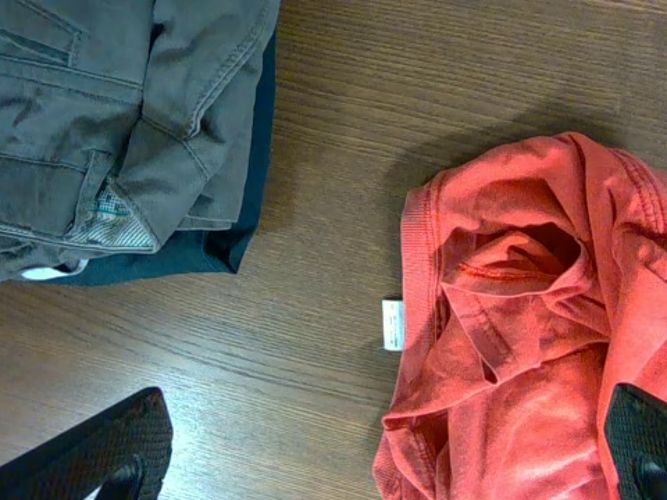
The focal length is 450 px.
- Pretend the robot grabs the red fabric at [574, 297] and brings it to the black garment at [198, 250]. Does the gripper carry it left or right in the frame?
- left
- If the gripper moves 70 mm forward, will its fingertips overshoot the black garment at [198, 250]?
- no
